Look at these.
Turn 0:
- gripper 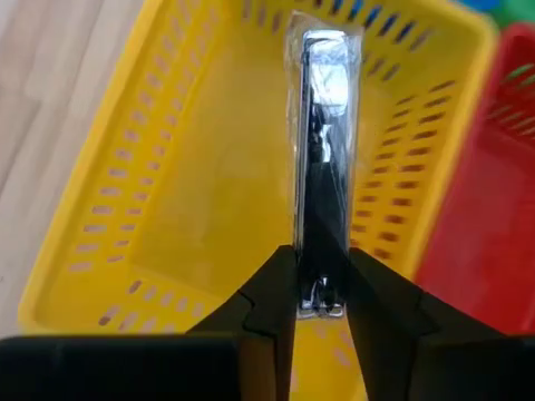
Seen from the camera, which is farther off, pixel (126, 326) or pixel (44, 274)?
Pixel (126, 326), it's more distant.
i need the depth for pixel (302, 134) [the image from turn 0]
8.8 centimetres, roughly.
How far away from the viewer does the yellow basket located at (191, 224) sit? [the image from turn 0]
Somewhere near 16.6 centimetres.
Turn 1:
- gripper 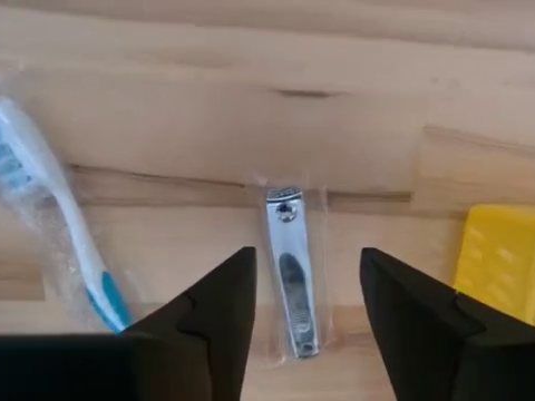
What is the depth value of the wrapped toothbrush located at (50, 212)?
Somewhere near 14.1 centimetres.
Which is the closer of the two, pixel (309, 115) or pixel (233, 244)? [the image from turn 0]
It looks like pixel (309, 115) is nearer.
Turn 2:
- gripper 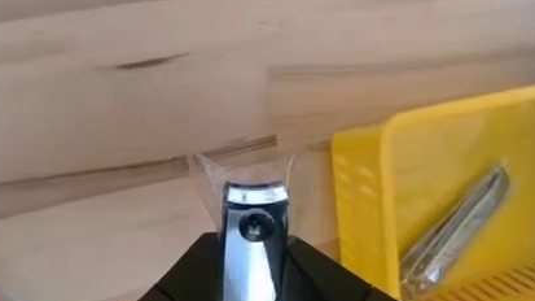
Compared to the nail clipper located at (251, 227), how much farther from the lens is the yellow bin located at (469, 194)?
That's about 11.8 centimetres.
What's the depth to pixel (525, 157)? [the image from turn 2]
Somewhere near 22.8 centimetres.
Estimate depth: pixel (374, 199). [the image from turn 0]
Roughly 15.5 centimetres.
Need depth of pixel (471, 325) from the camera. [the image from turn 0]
Roughly 6.0 centimetres.
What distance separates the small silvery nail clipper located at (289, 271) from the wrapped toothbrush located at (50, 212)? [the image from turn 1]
I'd say 9.6 centimetres.
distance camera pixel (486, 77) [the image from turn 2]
Around 21.5 centimetres.
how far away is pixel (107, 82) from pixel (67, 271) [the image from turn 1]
Roughly 7.7 centimetres.
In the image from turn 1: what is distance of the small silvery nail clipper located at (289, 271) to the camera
Depth: 14.6 centimetres.
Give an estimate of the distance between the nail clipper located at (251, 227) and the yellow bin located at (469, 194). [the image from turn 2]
Around 15.6 centimetres.
